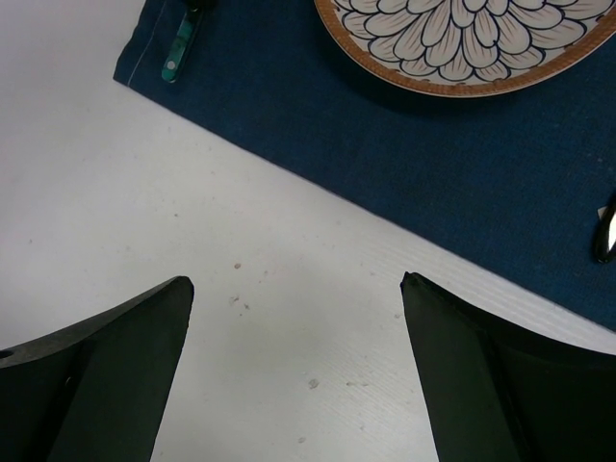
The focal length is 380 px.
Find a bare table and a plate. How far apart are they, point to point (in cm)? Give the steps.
Bare table: at (290, 319), depth ≈ 29.3 cm
Plate: at (462, 39), depth ≈ 25.1 cm
Difference across the image ≈ 22.7 cm
Depth difference = 29.3 − 25.1 = 4.2 cm
Straight-line distance = √(difference across the image² + depth difference²) = √(22.7² + 4.2²) = 23.1 cm
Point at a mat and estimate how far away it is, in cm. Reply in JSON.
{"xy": [385, 144], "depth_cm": 27.0}
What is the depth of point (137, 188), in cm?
33.0
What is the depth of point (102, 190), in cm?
34.0
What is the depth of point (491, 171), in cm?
25.2
